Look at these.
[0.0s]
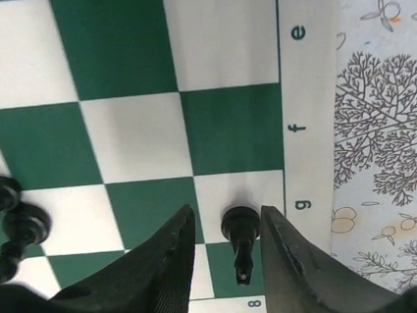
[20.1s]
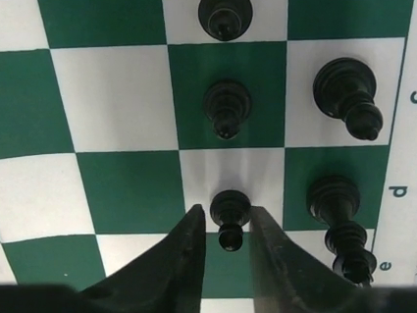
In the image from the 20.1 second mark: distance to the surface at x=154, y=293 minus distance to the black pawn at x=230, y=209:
-8 centimeters
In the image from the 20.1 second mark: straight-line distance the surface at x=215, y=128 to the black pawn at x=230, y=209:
4 centimeters
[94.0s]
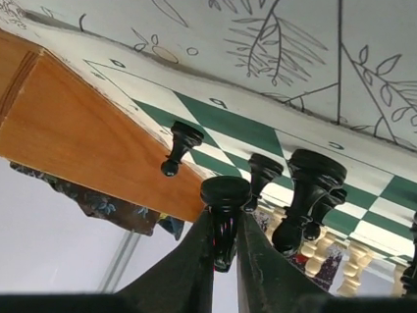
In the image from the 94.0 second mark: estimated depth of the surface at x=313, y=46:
7 centimeters
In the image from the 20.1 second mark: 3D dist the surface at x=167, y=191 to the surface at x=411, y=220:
9 centimeters
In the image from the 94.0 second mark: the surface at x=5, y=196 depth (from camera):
58 centimeters
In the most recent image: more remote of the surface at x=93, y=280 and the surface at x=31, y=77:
The surface at x=93, y=280
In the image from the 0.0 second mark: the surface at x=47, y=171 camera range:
17 centimeters
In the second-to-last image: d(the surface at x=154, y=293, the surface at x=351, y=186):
10 centimeters
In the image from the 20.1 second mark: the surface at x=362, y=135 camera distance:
11 centimeters
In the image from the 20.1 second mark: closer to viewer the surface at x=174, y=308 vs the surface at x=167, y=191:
The surface at x=174, y=308
